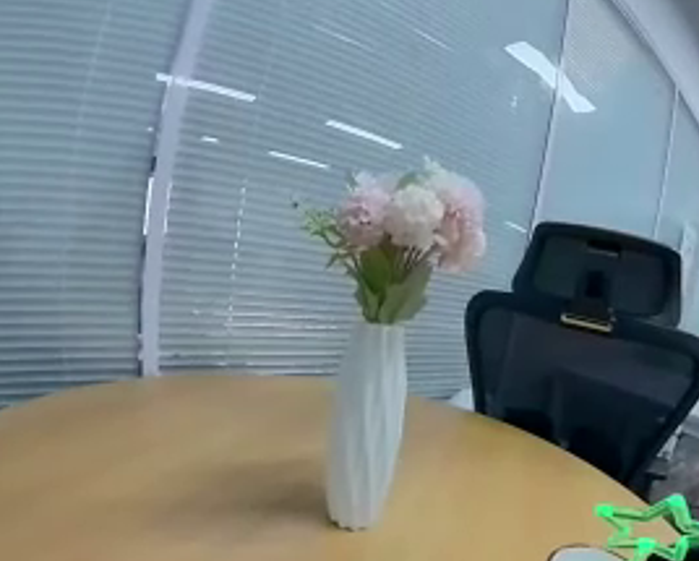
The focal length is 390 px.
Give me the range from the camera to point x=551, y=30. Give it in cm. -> 123.2 centimetres
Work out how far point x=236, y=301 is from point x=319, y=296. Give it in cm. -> 19.6 centimetres
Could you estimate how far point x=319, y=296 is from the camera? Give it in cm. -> 96.2 centimetres
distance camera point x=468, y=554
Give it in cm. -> 31.4 centimetres
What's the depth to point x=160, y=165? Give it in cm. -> 78.0 centimetres
